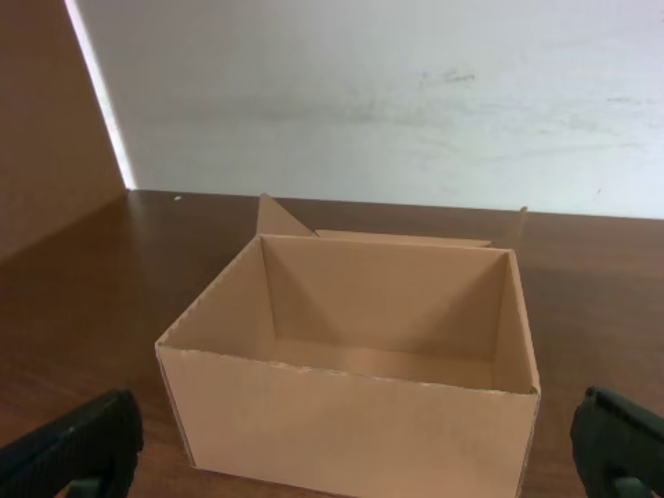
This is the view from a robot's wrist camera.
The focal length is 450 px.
**Question:** my fingertips and the box at x=346, y=360, less than 16 centimetres apart?
**Answer:** no

